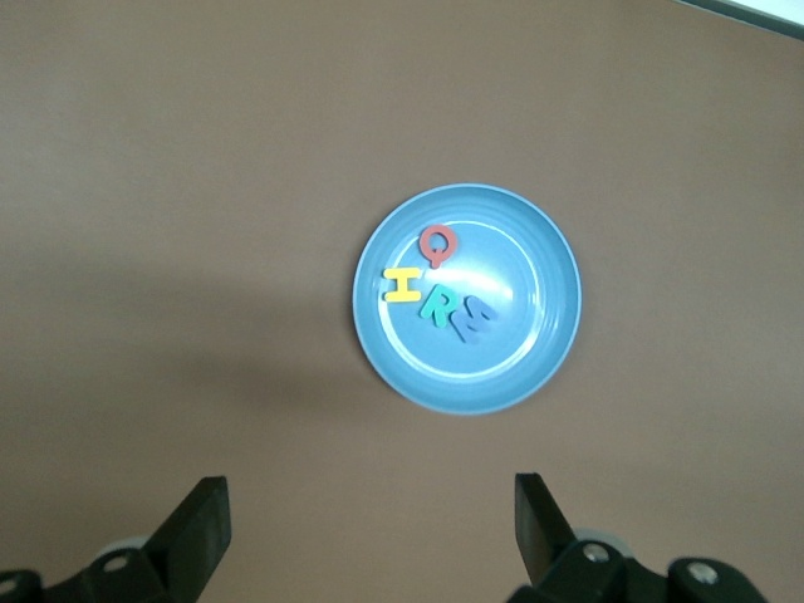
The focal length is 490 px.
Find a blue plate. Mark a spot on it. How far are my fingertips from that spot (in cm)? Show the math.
Where the fingertips would meet: pixel (372, 480), depth ≈ 16.4 cm
Blue plate: pixel (467, 294), depth ≈ 42.9 cm
Forward = object depth - fingertip depth = 42.9 - 16.4 = 26.5 cm
Right of the fingertips ≈ 6.6 cm
Down from the fingertips ≈ -6.8 cm
Distance = √(forward² + right² + down²) = √(26.5² + 6.6² + (-6.8)²) = 28.1 cm
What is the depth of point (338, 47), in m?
0.417
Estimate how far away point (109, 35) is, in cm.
40.2
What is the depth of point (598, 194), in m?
0.441
